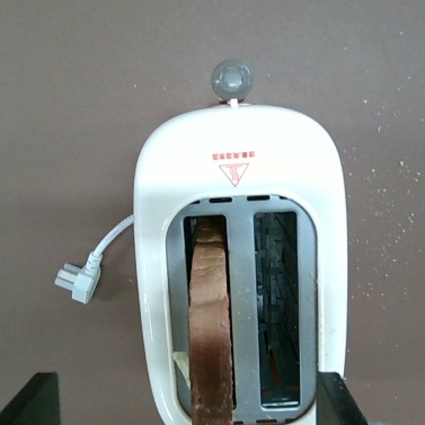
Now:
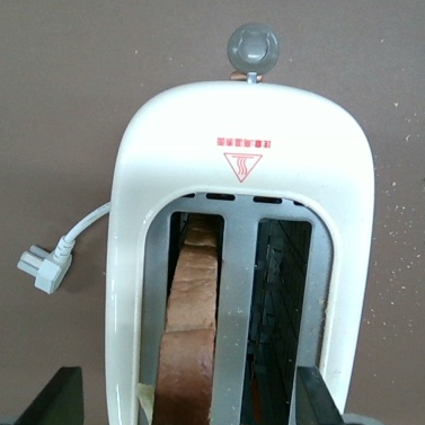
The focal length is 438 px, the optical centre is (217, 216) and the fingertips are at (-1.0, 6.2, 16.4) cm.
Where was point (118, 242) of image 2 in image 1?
[143, 247]
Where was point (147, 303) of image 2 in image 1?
[172, 292]
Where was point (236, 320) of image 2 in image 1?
[245, 298]
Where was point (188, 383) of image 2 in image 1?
[212, 338]
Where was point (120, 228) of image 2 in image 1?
[143, 235]
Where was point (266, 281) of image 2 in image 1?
[270, 266]
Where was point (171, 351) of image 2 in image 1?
[197, 317]
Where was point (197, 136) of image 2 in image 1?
[196, 155]
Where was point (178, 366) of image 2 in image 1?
[203, 328]
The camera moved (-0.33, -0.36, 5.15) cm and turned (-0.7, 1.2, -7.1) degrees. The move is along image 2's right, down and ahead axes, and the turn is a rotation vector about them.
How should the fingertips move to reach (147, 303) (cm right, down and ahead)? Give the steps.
Same point in image 1: (172, 292)
Lens distortion: small
With the camera's turn undone = (172, 292) rotated by (0.7, -1.2, 7.1) degrees = (154, 280)
Parallax in y = 280 - 303 = -23 px
Pixels from centre = 280 - 216 = 64 px
Depth = (focal length * move down - pixels from centre * move ahead) / parallax = (438 * (-0.36) - 64 * 5.15) / (-23) = (-157.68 - 329.6) / (-23) = -487.28 / (-23) = 21.2 cm
Right of the camera = (x - centre x) * depth / focal length = (147 - 217) * 21.2 / 438 = -3.4 cm
Down from the camera = (y - centre y) * depth / focal length = (303 - 216) * 21.2 / 438 = 4.2 cm
From the fingertips = (right, down, depth) - fingertips = (-3.4, 4.2, 21.2) - (-1.0, 6.2, 16.4) = (-2.4, -2.0, 4.8) cm
Would the fingertips close on that exact spot? no
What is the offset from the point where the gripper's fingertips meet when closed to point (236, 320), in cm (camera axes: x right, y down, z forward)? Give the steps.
Same point in image 1: (245, 298)
Lens distortion: small
With the camera's turn undone = (245, 298) rotated by (0.7, -1.2, 7.1) degrees = (226, 295)
Parallax in y = 295 - 320 = -25 px
Pixels from centre = 295 - 216 = 79 px
Depth = (focal length * move down - pixels from centre * move ahead) / parallax = (438 * (-0.36) - 79 * 5.15) / (-25) = (-157.68 - 406.85) / (-25) = -564.53 / (-25) = 22.6 cm
Right of the camera = (x - centre x) * depth / focal length = (236 - 217) * 22.6 / 438 = 1.0 cm
Down from the camera = (y - centre y) * depth / focal length = (320 - 216) * 22.6 / 438 = 5.4 cm
From the fingertips = (right, down, depth) - fingertips = (1.0, 5.4, 22.6) - (-1.0, 6.2, 16.4) = (2.0, -0.8, 6.2) cm
Would the fingertips close on that exact spot? no
